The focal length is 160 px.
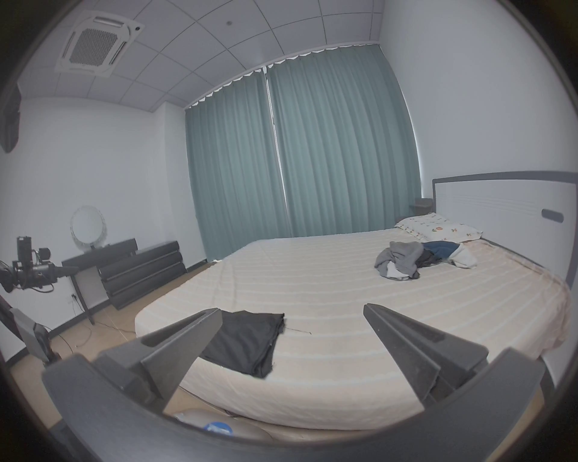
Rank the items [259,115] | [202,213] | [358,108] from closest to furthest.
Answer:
[358,108]
[259,115]
[202,213]

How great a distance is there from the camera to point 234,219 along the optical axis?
2285 mm

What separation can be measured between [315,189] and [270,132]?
0.965 m

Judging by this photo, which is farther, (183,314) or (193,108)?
(193,108)

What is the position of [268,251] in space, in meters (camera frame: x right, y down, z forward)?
(-0.181, 0.172, 1.349)

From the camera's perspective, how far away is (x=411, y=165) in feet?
4.807

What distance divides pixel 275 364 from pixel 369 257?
789mm

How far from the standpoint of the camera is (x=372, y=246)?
1.033 metres

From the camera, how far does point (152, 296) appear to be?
147.5cm

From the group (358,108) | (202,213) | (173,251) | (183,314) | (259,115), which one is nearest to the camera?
(183,314)

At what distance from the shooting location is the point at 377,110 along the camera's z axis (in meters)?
1.402

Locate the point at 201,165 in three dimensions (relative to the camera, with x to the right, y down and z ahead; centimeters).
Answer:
(-143.1, -107.2, 222.8)

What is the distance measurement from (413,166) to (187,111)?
3679 mm

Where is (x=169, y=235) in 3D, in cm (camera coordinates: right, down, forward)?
(-189.8, 6.0, 210.6)

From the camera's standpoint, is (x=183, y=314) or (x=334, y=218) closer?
(x=183, y=314)

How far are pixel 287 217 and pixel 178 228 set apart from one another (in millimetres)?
1701

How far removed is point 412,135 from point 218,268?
2.450 m

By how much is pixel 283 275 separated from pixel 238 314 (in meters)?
0.360

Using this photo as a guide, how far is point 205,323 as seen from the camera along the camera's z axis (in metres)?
0.071

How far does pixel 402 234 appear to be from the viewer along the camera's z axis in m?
1.153

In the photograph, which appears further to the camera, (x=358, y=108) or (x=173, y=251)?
(x=173, y=251)

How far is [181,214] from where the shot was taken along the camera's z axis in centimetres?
217.7

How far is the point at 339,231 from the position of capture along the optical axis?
6.189 feet
